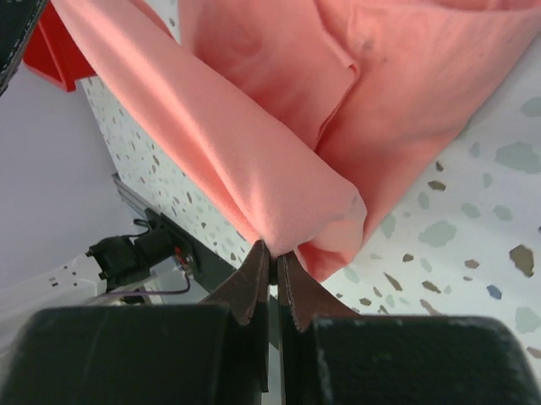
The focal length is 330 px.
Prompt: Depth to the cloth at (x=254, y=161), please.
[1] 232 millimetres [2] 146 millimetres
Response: 2

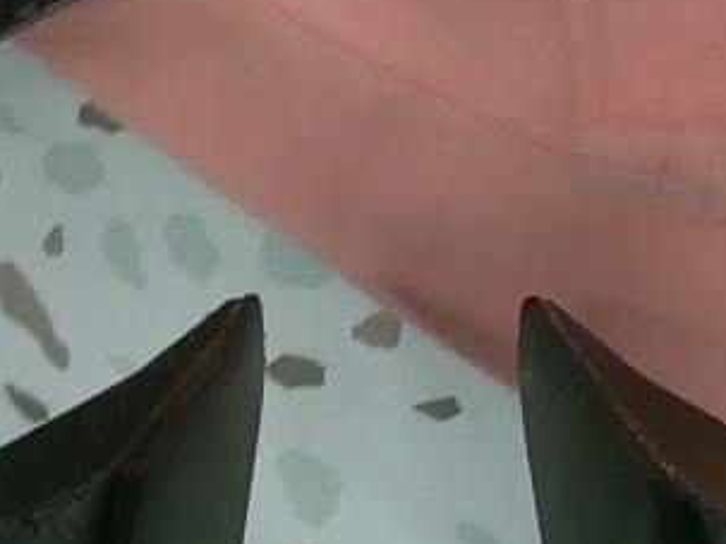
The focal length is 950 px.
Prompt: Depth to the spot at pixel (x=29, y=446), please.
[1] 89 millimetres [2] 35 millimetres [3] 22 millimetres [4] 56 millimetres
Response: 1

